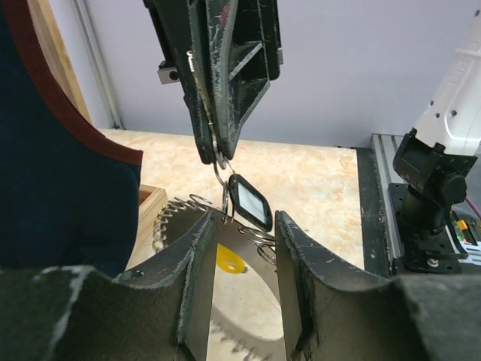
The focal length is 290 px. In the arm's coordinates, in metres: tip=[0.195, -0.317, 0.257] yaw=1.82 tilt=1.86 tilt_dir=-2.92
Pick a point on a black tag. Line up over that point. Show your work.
Black tag: pixel (251, 204)
Where the gripper would land: (246, 218)
Offset right in the picture ~ 0.004 m
Offset up in the picture ~ -0.004 m
Picture right, in the arm's axes = (cos(yaw), sin(yaw)) = (cos(1.82), sin(1.82)) = (-0.247, 0.969)
Picture up, in the arm's axes = (-sin(yaw), cos(yaw)) = (-0.969, -0.247)
Move = offset right * picture right + offset up * picture up = 0.004 * (-0.247, 0.969) + (-0.004) * (-0.969, -0.247) = (0.003, 0.005) m
Target = tip + move = (0.195, -0.317) + (0.003, 0.005) = (0.198, -0.312) m
Distance to move = sqrt(0.003**2 + 0.005**2) = 0.006 m
Lined up before moving (within 0.02 m)? 0.006 < 0.02, so yes
